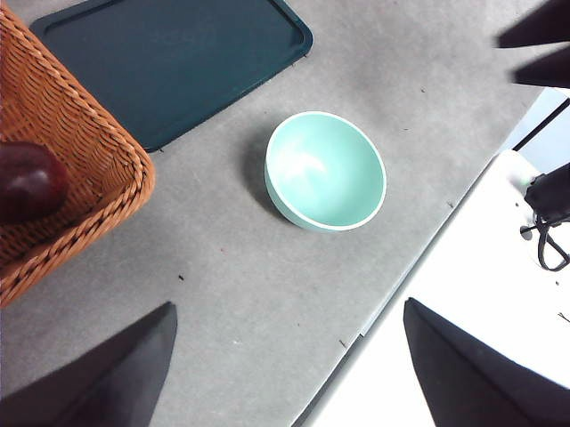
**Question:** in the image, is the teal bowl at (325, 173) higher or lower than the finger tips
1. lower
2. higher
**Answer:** 2.

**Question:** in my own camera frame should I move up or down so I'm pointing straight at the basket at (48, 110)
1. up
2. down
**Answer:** 1.

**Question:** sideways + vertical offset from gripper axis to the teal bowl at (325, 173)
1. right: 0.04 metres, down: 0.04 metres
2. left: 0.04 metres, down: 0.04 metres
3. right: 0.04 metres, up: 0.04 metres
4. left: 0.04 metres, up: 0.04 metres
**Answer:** 1.

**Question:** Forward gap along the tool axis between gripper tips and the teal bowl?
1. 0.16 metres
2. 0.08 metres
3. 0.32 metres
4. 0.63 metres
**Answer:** 3.

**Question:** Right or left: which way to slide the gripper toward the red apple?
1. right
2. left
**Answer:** 2.

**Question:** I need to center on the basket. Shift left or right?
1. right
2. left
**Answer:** 2.

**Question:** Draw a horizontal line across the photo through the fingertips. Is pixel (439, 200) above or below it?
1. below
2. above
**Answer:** 2.

